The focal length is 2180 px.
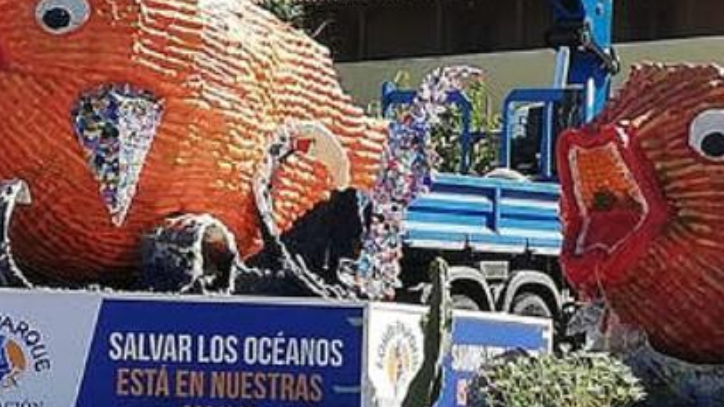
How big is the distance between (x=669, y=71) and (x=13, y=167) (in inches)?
196

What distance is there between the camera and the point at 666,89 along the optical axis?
15.9 metres

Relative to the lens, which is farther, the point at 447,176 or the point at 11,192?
the point at 447,176

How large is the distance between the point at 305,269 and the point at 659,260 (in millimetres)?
3236

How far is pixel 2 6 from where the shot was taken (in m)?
16.7

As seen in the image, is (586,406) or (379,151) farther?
(379,151)

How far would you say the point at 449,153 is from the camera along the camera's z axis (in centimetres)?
3032

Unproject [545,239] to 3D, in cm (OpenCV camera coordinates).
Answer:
(191, 37, 2277)

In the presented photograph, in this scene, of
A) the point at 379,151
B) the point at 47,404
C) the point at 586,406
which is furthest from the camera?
the point at 379,151

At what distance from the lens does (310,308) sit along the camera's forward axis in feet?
50.2

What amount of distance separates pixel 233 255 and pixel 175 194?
2.14 ft

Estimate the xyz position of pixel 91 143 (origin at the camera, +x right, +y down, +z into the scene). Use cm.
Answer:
(-203, -45, 1636)

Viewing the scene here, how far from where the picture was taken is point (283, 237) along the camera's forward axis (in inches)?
702

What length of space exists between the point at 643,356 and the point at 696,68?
2140 mm

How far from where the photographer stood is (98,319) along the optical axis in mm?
15130

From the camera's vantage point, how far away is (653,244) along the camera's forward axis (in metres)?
15.7

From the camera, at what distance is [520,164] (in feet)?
79.8

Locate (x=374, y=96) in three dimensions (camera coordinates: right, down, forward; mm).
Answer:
(241, -2064, 42155)

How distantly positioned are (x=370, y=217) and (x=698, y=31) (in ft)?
89.0

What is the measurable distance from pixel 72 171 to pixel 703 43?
2299 cm

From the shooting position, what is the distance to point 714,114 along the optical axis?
15.5 m

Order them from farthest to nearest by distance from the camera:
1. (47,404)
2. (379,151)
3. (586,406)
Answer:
(379,151) → (47,404) → (586,406)
